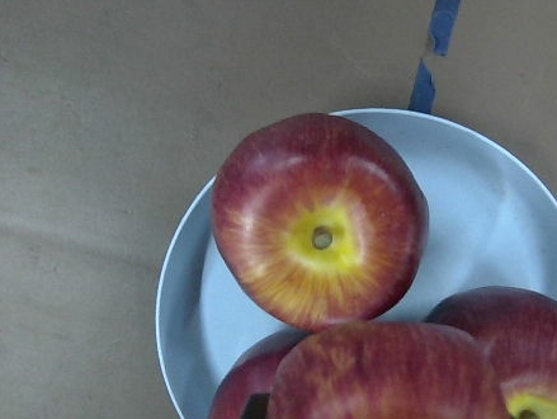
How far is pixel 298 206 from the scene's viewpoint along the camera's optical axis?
0.19m

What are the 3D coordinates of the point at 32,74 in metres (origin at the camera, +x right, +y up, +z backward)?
(-0.105, 0.058, -0.262)

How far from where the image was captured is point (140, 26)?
0.26 metres

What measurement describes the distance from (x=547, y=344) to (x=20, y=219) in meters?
0.22

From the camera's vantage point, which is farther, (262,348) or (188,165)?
(188,165)

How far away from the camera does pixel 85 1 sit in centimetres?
25.6

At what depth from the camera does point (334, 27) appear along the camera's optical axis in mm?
246

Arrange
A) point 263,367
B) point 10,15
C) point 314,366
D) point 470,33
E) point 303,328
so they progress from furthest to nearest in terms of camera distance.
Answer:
point 10,15 → point 470,33 → point 263,367 → point 303,328 → point 314,366

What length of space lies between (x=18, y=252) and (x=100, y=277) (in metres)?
0.04

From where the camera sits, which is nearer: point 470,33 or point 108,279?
point 470,33

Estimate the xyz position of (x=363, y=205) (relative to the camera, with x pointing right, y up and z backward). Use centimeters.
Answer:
(2.7, 0.1, -18.5)

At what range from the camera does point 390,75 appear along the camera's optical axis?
24.5 centimetres

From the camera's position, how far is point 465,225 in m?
0.25

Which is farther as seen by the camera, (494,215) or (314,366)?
(494,215)

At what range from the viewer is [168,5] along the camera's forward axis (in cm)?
25.2

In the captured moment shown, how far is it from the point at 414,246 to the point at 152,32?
145 millimetres

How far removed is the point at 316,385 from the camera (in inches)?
4.72

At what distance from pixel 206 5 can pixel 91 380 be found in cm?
17.6

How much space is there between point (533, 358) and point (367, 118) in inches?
4.23

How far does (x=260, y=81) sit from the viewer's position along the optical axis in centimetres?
25.2

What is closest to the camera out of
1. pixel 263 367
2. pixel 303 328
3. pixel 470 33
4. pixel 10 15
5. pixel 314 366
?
pixel 314 366

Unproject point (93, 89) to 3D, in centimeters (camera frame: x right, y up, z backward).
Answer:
(-7.9, 5.1, -26.1)

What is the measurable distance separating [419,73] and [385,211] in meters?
0.09
